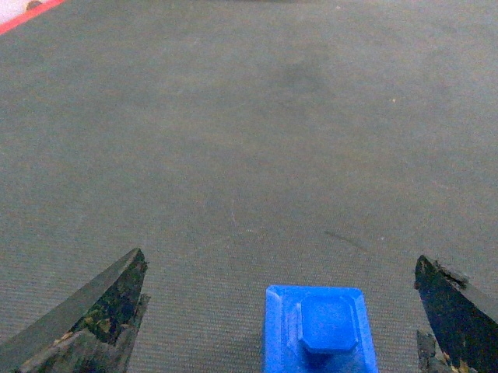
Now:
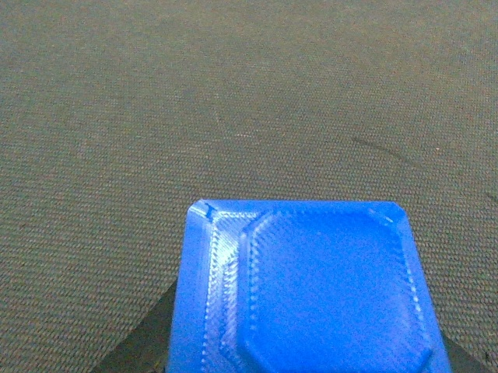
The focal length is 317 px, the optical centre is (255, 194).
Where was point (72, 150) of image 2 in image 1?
[138, 243]
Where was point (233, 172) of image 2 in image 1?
[245, 257]
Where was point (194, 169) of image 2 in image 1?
[220, 255]
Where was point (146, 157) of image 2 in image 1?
[188, 247]
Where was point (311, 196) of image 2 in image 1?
[297, 274]
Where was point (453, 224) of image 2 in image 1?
[389, 292]
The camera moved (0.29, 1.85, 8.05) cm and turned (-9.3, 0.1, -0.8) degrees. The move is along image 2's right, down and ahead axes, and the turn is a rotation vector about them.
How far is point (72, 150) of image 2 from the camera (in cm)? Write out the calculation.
Match in image 1: (138, 243)
Lens distortion: small
With the camera's turn undone = (138, 243) rotated by (9.3, -0.1, 0.8) degrees = (138, 190)
Parallax in x = 138 - 72 = 66 px
Pixels from centre = 138 - 255 = -117 px
Depth = (focal length * move right - pixels from centre * move ahead) / parallax = (317 * 0.29 - (-117) * 8.05) / 66 = (91.93 - (-941.85)) / 66 = 1033.78 / 66 = 15.7 cm
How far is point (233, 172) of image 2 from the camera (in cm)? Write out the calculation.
Match in image 1: (245, 257)
Lens distortion: small
With the camera's turn undone = (245, 257) rotated by (9.3, -0.1, 0.8) degrees = (244, 205)
Parallax in y = 205 - 172 = 33 px
Pixels from centre = 205 - 194 = 11 px
Depth = (focal length * move down - pixels from centre * move ahead) / parallax = (317 * 1.85 - 11 * 8.05) / 33 = (586.45 - 88.55) / 33 = 497.9 / 33 = 15.1 cm
